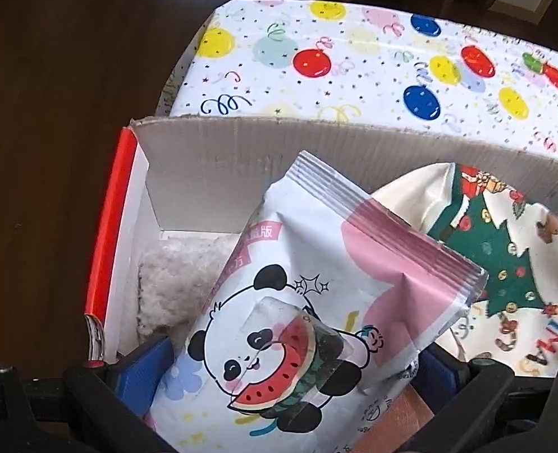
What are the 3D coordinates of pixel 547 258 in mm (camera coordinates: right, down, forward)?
(139, 15, 186)

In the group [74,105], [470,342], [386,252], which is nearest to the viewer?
[386,252]

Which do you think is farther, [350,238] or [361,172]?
[361,172]

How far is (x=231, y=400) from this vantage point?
0.115m

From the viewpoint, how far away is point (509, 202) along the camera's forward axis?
0.653 ft

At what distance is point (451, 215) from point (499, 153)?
5.2cm

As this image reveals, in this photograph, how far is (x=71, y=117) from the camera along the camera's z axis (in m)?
1.199

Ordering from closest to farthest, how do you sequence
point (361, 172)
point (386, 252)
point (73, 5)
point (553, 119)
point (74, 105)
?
point (386, 252)
point (361, 172)
point (553, 119)
point (74, 105)
point (73, 5)

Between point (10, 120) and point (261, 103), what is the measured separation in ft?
4.090

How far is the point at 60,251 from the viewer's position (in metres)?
0.986

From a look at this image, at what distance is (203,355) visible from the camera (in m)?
0.117

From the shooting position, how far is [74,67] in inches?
51.53

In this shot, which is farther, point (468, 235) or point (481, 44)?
point (481, 44)

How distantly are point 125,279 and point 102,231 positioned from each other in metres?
0.028

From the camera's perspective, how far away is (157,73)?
51.91 inches

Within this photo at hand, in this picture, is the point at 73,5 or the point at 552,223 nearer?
the point at 552,223

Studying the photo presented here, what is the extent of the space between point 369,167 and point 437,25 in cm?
32.0

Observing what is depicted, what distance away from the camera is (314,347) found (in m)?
0.117

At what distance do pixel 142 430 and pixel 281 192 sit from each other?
7.9 cm

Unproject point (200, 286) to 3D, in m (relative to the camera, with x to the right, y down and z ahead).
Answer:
(-0.040, 0.030, 0.209)

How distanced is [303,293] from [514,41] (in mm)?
507

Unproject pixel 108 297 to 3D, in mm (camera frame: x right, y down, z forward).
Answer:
(-67, 28, 156)

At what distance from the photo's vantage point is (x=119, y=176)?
0.174 meters
